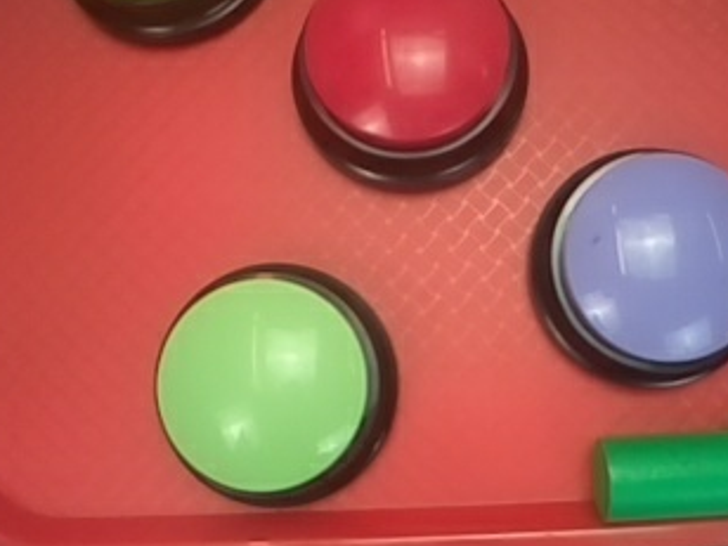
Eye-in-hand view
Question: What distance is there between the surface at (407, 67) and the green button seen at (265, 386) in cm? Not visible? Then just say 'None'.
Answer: About 13.6 cm.

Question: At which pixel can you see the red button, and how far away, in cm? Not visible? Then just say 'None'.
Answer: (412, 53), 31.4 cm

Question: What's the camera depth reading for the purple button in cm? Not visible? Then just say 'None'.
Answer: Its depth is about 29.2 cm.

